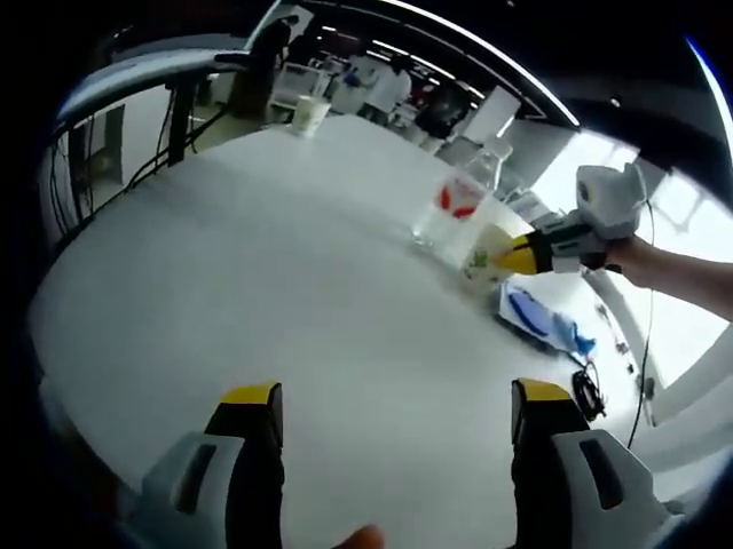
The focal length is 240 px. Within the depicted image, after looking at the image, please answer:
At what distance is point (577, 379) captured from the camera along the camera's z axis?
0.30m

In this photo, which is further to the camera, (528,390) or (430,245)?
(430,245)

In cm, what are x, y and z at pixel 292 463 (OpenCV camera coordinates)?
(-5.3, 9.9, 9.8)

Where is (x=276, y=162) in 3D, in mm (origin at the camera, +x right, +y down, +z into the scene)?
(-163, -173, 294)

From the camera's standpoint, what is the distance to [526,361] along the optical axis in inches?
10.58

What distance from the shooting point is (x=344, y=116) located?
75.9 cm

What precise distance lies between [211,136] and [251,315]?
2320mm

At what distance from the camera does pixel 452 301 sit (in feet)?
0.90

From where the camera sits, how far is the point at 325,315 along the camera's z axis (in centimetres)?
17.8

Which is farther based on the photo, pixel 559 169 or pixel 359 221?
pixel 559 169

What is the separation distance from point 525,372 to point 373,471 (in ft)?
0.74

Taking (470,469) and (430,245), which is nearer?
(470,469)

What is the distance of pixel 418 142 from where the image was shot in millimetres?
2395

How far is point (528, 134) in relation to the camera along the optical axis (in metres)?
4.18

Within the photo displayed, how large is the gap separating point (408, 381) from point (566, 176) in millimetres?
4465

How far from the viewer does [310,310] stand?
0.572 ft

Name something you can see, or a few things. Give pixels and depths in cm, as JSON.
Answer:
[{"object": "blue packet", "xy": [540, 317], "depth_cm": 35.0}, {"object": "drink cup", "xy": [309, 112], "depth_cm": 36.8}]

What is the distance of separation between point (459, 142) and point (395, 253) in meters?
1.66
